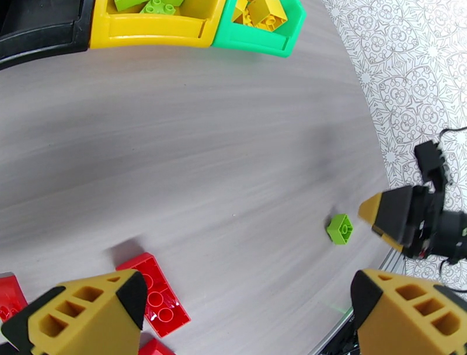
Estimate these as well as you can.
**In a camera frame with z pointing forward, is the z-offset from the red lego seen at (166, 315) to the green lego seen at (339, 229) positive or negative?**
Positive.

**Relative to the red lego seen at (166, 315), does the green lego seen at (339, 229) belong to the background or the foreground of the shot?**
The background.

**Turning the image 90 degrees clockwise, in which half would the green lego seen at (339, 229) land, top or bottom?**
Bottom.

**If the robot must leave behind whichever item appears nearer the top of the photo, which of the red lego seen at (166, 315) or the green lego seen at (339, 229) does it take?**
The red lego.

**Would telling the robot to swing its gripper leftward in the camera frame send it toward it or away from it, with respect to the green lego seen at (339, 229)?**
Away from it.

